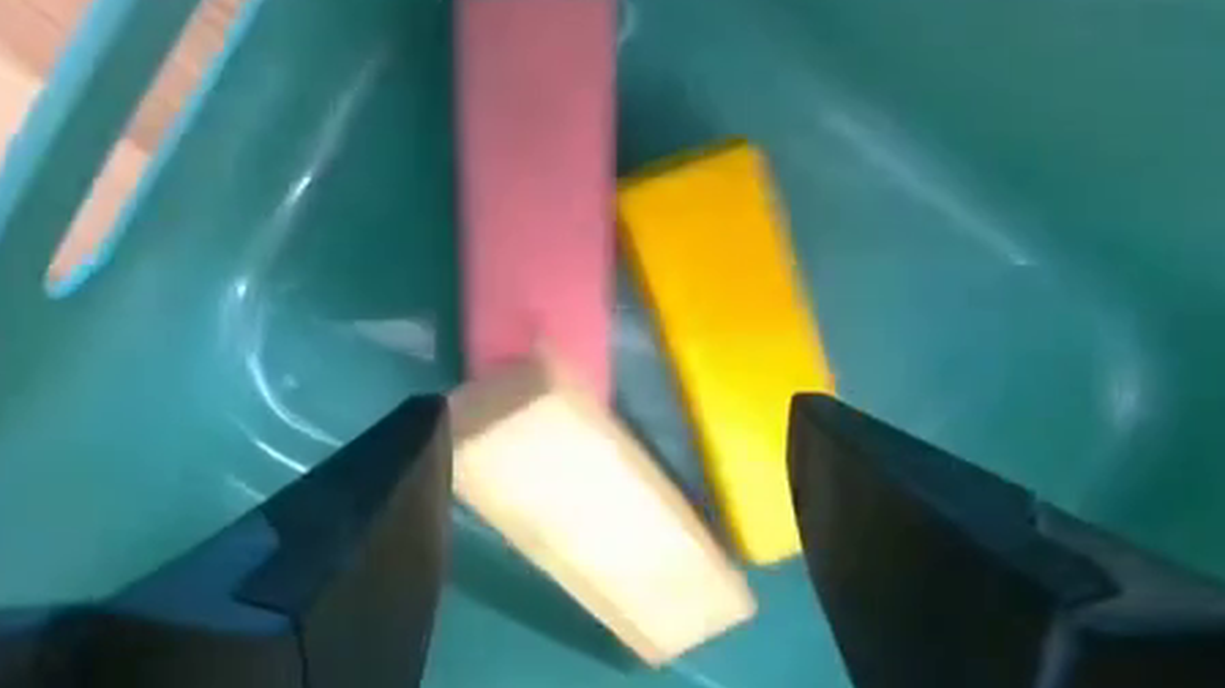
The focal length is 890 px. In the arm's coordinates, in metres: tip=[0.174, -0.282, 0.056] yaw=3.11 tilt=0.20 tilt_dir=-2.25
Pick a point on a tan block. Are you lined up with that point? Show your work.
Tan block: at (593, 509)
Going straight down, the gripper lands at: (593, 361)
Gap right in the picture ≈ 0.000 m
Gap up in the picture ≈ -0.023 m
Picture right, in the arm's axes = (cos(yaw), sin(yaw)) = (cos(3.11), sin(3.11)) = (-1.000, 0.032)
Picture up, in the arm's axes = (-sin(yaw), cos(yaw)) = (-0.032, -1.000)
Move = gap right × picture right + gap up × picture up = 0.000 × (-1.000, 0.032) + (-0.023) × (-0.032, -1.000) = (0.001, 0.023) m
Goal = tip + move = (0.174, -0.282) + (0.001, 0.023) = (0.175, -0.259) m
Length of the move = √(0.001² + 0.023²) = 0.023 m
Lined up (within 0.02 m)? 0.023 ≥ 0.02, so no
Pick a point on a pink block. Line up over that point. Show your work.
Pink block: at (536, 159)
Going straight down, the gripper lands at: (593, 361)
Gap right in the picture ≈ -0.009 m
Gap up in the picture ≈ 0.031 m
Picture right, in the arm's axes = (cos(yaw), sin(yaw)) = (cos(3.11), sin(3.11)) = (-1.000, 0.032)
Picture up, in the arm's axes = (-sin(yaw), cos(yaw)) = (-0.032, -1.000)
Move = gap right × picture right + gap up × picture up = -0.009 × (-1.000, 0.032) + 0.031 × (-0.032, -1.000) = (0.008, -0.031) m
Goal = tip + move = (0.174, -0.282) + (0.008, -0.031) = (0.182, -0.313) m
Length of the move = √(0.008² + (-0.031)²) = 0.032 m
Lined up to begin with (within 0.02 m)? 0.032 ≥ 0.02, so no
